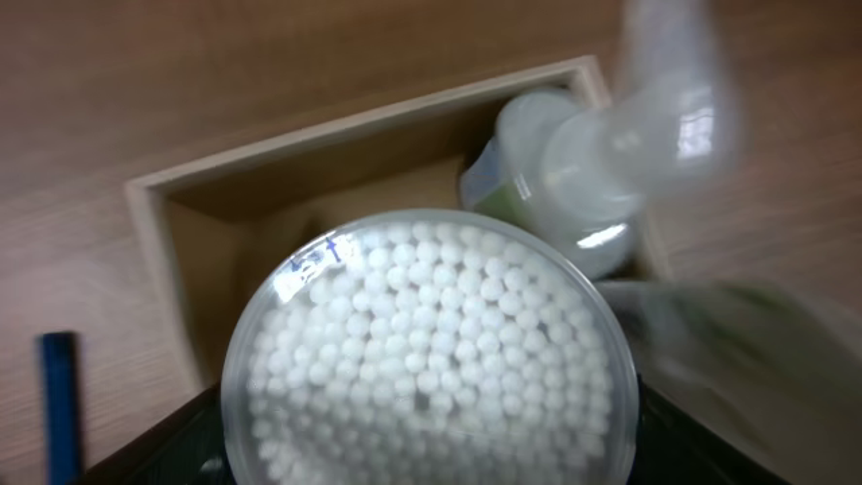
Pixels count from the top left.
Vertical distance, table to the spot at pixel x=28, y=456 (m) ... 0.000
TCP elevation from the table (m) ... 0.171
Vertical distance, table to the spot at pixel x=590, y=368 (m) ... 0.184
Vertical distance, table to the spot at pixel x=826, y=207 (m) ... 0.000
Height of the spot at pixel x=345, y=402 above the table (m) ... 0.178
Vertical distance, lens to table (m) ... 0.268
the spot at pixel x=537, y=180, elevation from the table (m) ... 0.117
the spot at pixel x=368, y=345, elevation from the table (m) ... 0.179
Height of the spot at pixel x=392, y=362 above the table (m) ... 0.179
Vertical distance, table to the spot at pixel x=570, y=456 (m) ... 0.183
